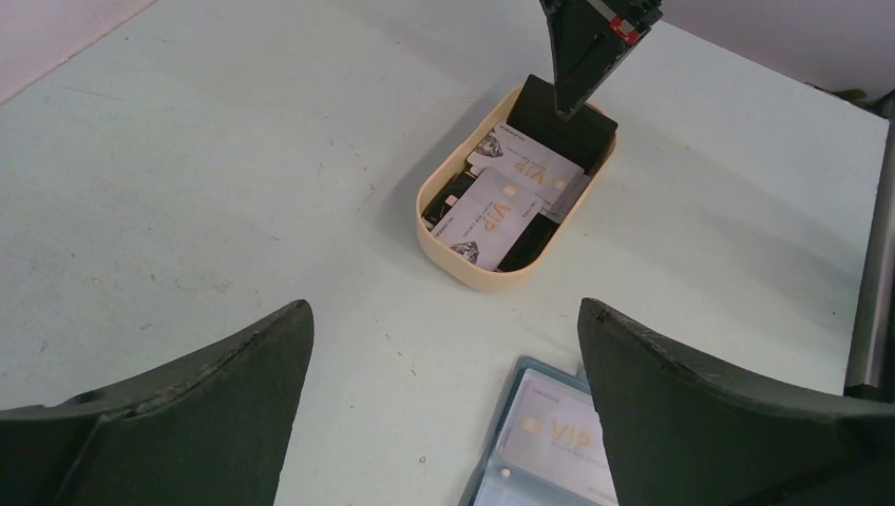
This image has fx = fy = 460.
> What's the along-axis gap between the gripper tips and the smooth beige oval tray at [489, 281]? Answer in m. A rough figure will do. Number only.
0.11
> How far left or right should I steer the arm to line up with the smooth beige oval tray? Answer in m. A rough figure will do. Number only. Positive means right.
0.03
